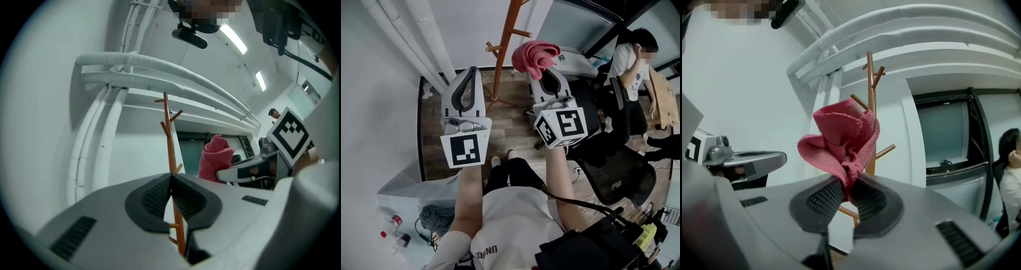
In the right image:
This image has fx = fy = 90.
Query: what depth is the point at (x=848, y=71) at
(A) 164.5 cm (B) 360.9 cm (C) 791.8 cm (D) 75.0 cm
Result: (D) 75.0 cm
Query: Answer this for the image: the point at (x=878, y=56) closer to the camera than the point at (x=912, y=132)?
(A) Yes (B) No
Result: (B) No
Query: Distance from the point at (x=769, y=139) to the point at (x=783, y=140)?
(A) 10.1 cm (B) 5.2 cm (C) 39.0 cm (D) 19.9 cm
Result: (A) 10.1 cm
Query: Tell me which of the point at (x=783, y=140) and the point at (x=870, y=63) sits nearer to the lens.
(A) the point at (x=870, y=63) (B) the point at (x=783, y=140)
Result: (A) the point at (x=870, y=63)
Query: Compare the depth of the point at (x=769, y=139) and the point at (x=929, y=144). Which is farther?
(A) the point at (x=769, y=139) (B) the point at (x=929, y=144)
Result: (B) the point at (x=929, y=144)
